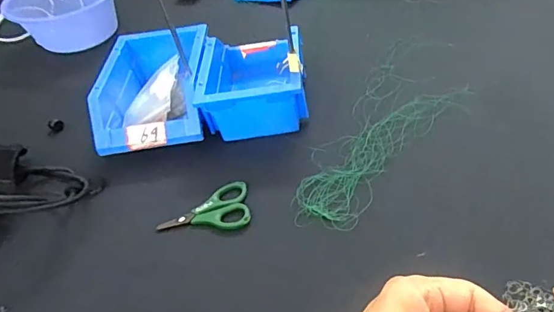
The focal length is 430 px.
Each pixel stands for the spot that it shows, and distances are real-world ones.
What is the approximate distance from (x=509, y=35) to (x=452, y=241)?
37.4 centimetres

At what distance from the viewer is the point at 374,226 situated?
436 millimetres

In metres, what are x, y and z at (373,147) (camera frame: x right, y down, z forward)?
(0.118, -0.011, 0.509)

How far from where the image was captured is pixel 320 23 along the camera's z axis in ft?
2.428

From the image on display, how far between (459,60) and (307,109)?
241mm

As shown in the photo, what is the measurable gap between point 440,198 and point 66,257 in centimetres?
40.1

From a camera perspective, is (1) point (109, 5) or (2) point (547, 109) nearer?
(2) point (547, 109)

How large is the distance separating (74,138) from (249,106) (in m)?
0.297

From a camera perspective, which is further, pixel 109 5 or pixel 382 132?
pixel 109 5

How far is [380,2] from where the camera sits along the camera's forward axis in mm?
748

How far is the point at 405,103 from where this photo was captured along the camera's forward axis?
1.808ft

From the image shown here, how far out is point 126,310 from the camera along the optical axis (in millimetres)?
434

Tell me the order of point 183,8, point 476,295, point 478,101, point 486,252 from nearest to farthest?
point 476,295
point 486,252
point 478,101
point 183,8

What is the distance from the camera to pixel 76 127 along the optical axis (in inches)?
26.45

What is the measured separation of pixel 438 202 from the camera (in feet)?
1.493

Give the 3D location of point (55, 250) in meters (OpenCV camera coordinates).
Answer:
(-0.225, 0.097, 0.507)

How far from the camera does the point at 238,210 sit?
48.4cm

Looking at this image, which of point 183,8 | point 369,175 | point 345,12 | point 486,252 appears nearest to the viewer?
point 486,252

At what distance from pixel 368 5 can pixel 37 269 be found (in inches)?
24.00

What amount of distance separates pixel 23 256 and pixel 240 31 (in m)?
0.477

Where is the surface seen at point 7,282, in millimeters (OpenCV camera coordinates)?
(-256, 122, 485)

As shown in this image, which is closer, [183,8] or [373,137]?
[373,137]

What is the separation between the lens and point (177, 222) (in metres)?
0.492
